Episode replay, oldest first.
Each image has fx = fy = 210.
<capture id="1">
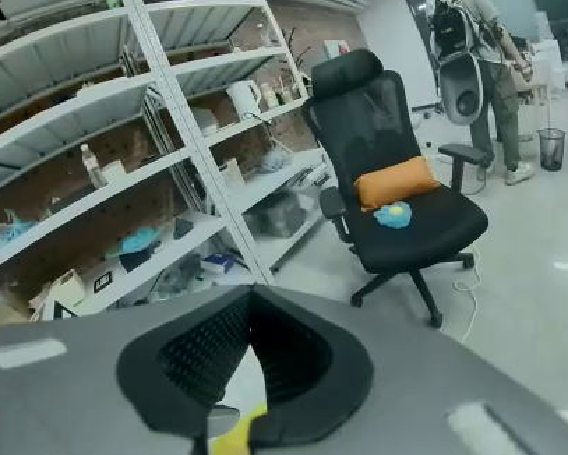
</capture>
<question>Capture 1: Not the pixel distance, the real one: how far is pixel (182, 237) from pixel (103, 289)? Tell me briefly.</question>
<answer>They're about 18in apart.</answer>
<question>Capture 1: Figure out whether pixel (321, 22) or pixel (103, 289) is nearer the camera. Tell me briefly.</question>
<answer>Pixel (103, 289).</answer>
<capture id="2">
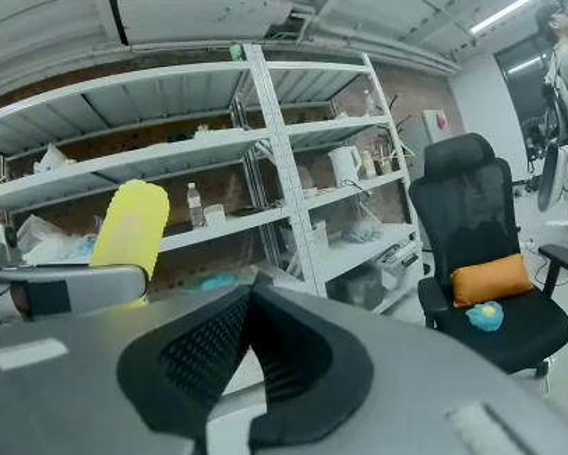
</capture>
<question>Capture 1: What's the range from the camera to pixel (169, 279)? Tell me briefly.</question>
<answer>The depth is 49in.</answer>
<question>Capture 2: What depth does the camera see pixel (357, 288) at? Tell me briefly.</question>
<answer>54in, roughly.</answer>
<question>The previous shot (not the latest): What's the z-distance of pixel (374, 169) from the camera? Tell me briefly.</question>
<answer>I'd estimate 37in.</answer>
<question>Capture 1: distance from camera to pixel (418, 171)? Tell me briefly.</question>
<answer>It's roughly 33in from the lens.</answer>
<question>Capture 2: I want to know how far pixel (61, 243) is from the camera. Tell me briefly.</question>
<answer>29in from the camera.</answer>
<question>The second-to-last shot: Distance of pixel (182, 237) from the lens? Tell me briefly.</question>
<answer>Maybe 41in.</answer>
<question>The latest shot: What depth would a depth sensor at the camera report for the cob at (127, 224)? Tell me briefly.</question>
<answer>Maybe 5in.</answer>
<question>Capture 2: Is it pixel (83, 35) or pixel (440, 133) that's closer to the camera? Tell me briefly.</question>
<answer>Going with pixel (83, 35).</answer>
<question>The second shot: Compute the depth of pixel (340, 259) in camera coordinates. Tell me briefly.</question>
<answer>Depth: 53in.</answer>
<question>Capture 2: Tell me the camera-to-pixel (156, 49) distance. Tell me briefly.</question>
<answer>Depth: 43in.</answer>
